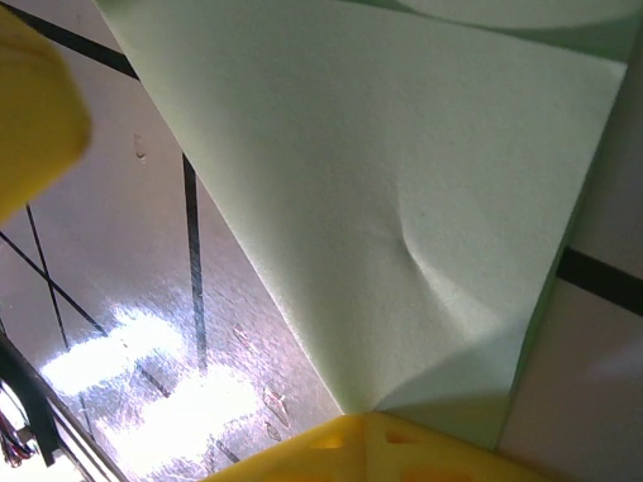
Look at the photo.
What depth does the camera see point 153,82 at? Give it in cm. Somewhere near 10 cm.
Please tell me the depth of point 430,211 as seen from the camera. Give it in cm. 6 cm, roughly.
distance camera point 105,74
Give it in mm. It's roughly 112 mm from the lens.
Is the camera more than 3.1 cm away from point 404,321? Yes.
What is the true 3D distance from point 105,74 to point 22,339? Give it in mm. ~226 mm
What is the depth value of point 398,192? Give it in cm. I'd say 7 cm.
